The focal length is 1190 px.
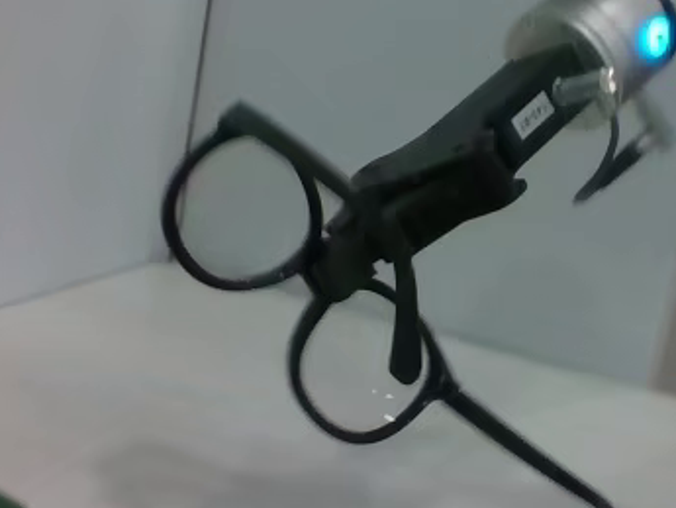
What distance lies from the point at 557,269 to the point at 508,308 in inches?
1.89

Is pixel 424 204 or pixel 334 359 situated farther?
pixel 334 359

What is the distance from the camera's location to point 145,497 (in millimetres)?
554

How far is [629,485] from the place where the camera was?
2.194 ft

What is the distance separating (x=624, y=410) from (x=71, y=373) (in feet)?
1.187

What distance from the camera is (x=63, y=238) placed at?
32.54 inches

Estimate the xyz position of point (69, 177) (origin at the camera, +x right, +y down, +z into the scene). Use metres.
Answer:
(-0.181, -0.052, 0.815)

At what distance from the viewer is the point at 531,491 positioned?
63.6cm

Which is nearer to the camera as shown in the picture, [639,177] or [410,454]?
[410,454]

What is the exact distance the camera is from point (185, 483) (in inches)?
22.65

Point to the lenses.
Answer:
(339, 304)

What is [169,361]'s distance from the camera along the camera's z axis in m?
0.737

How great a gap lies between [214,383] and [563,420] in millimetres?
222

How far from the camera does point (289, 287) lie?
0.952 metres

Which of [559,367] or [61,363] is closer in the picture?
[61,363]

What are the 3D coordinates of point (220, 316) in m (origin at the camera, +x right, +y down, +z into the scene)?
(-0.083, 0.044, 0.848)

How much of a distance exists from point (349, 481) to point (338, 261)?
186mm

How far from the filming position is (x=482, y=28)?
0.868 meters
